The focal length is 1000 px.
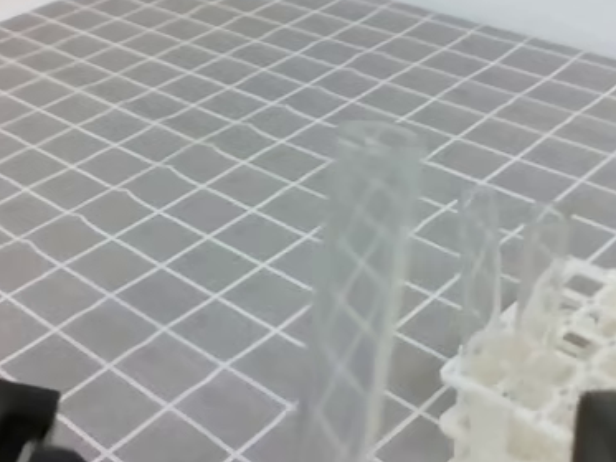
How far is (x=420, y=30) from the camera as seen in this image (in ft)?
2.806

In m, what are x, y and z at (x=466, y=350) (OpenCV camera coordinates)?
(0.064, 0.049, 0.410)

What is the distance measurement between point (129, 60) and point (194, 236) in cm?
27.7

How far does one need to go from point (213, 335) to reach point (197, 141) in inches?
8.58

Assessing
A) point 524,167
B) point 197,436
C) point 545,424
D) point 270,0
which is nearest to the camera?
point 545,424

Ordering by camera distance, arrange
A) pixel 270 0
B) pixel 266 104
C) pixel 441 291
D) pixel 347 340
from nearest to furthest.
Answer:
pixel 347 340, pixel 441 291, pixel 266 104, pixel 270 0

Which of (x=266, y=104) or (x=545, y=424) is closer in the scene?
(x=545, y=424)

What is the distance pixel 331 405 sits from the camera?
47.8cm

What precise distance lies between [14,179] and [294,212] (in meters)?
0.196

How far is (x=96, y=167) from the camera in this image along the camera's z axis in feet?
2.233

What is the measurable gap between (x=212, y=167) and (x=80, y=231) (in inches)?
4.20

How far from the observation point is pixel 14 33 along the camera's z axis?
2.905 ft

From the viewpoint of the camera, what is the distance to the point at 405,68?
2.613 ft

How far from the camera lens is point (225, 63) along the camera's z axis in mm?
815

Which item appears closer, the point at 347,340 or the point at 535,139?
the point at 347,340

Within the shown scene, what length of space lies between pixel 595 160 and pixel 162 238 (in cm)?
28.7

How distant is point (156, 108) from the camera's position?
753mm

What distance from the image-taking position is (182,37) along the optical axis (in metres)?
0.865

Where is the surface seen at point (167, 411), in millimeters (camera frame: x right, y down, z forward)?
(-68, 87, 481)

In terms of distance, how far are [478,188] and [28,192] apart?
0.290 metres

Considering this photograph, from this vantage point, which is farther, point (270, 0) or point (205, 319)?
point (270, 0)

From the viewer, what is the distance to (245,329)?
20.91 inches

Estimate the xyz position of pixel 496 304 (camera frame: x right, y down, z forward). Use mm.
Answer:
(101, 40, 544)
